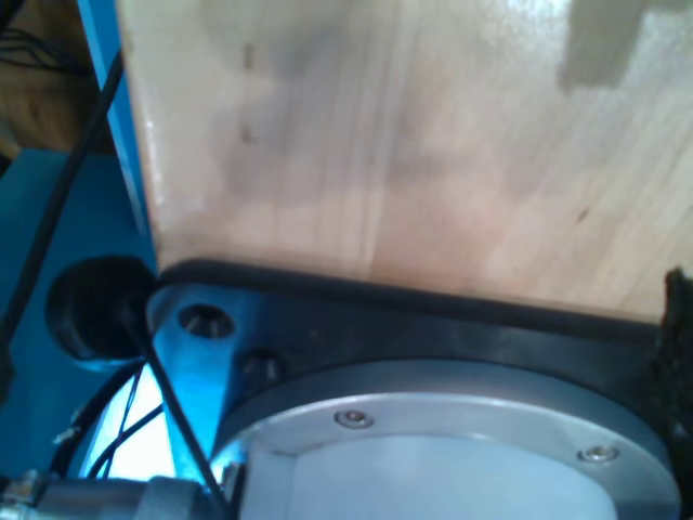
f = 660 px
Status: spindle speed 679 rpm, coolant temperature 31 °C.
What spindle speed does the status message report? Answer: The reported spindle speed is 679 rpm.
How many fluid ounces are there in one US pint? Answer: 16 US fluid ounces
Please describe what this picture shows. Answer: The picture shows a rounded, pale metallic fitting with screws mounted on a dark plate, beside a light wooden surface, with black cables and blue surfaces on the left.
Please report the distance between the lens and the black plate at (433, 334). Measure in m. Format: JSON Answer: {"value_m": 0.128}
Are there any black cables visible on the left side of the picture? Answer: Yes, there are.
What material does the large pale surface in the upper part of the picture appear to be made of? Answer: The surface appears to be made of light-coloured wood.
